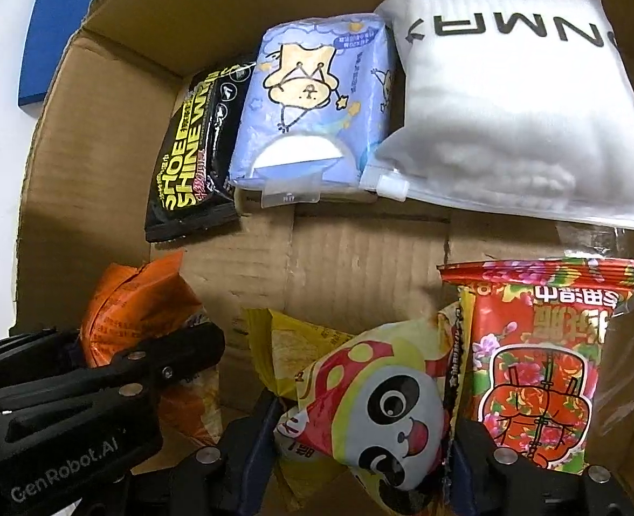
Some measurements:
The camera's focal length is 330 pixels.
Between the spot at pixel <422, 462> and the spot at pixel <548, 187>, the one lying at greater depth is the spot at pixel <548, 187>.
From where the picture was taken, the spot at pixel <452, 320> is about 8.1 cm away.
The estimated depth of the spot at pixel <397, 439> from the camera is 7.0 cm.
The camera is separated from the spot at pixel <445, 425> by 7.3 cm.
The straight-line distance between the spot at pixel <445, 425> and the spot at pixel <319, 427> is 3.3 cm.
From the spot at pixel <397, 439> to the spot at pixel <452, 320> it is 3.4 cm.
